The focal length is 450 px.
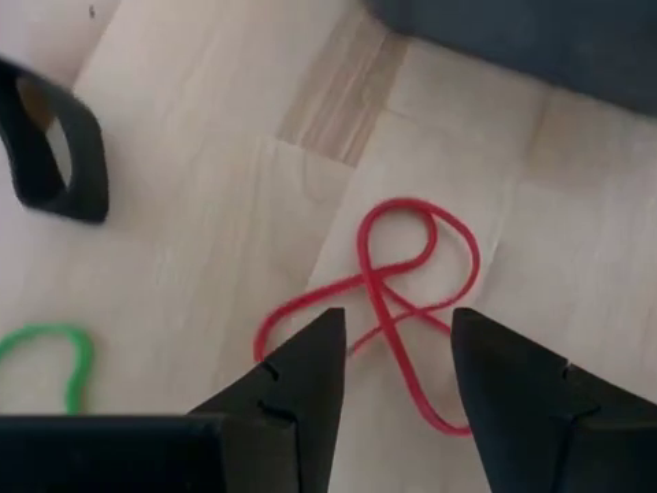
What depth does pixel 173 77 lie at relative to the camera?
14.4cm

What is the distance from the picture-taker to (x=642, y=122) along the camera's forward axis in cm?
13.1

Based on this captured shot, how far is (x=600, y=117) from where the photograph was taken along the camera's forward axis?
13.2 cm

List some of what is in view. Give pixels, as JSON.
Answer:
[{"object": "thin twisted red rubber band", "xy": [392, 304]}]

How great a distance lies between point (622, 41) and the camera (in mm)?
107

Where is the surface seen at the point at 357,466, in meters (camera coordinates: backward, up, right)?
(-0.119, -0.060, 0.008)

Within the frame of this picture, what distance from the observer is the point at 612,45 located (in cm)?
11.0

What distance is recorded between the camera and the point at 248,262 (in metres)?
0.13

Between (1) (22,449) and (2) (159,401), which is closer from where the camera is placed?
(1) (22,449)

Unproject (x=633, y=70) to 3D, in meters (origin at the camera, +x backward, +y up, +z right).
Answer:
(-0.115, 0.048, 0.083)

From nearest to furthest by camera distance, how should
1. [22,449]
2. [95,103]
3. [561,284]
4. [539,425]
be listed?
[22,449] < [539,425] < [561,284] < [95,103]

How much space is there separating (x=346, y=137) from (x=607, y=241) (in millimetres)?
84

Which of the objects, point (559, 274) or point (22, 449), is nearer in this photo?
point (22, 449)

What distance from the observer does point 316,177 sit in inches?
5.30

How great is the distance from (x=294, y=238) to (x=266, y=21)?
0.07 metres

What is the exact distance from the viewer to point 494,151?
13.2 cm

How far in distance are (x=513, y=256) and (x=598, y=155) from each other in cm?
4.2

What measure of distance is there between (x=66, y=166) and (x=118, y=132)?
0.060 feet
